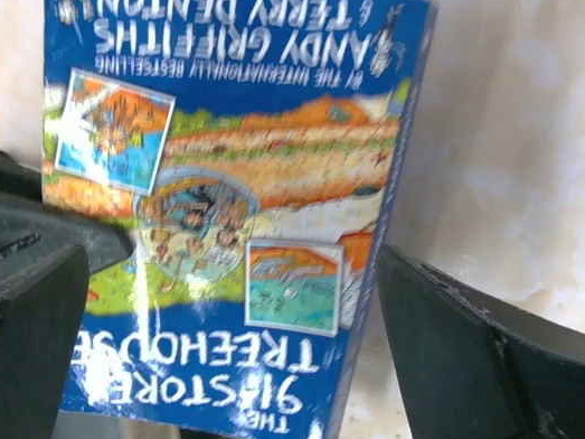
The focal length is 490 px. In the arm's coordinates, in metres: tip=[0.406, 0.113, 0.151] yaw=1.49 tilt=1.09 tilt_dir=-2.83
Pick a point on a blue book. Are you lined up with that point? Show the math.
Blue book: at (219, 217)
Where the gripper would land if it went straight down: (300, 249)
Gap right in the image ≈ -0.025 m
Gap up in the image ≈ 0.012 m
Image right, in the arm's axes = (cos(yaw), sin(yaw)) = (cos(1.49), sin(1.49)) = (0.081, 0.997)
Image up, in the arm's axes = (-sin(yaw), cos(yaw)) = (-0.997, 0.081)
Move = gap right × image right + gap up × image up = -0.025 × (0.081, 0.997) + 0.012 × (-0.997, 0.081) = (-0.014, -0.024) m
Goal = tip + move = (0.406, 0.113) + (-0.014, -0.024) = (0.392, 0.089) m
Length of the move = √((-0.014)² + (-0.024)²) = 0.028 m
Lined up (within 0.02 m)? 0.028 ≥ 0.02, so no
